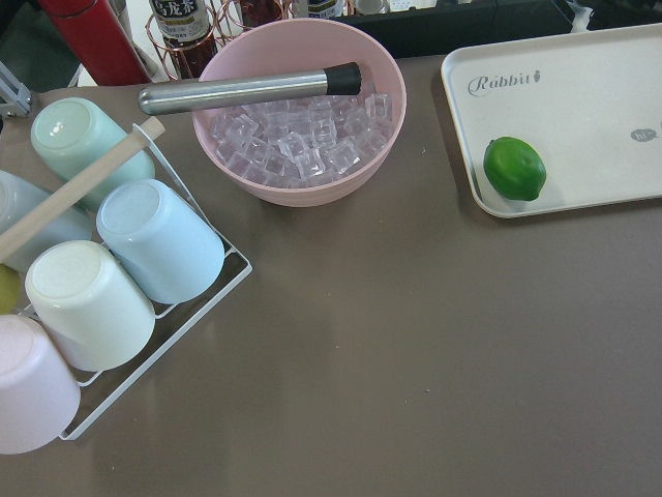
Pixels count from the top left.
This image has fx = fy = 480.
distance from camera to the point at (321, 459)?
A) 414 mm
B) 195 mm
A
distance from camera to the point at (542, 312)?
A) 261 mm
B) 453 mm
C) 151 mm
B
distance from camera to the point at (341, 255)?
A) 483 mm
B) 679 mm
A
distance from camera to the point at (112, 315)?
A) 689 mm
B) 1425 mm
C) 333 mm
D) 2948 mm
C
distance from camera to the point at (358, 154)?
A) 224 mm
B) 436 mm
B
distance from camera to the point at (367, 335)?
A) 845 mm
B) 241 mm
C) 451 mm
C
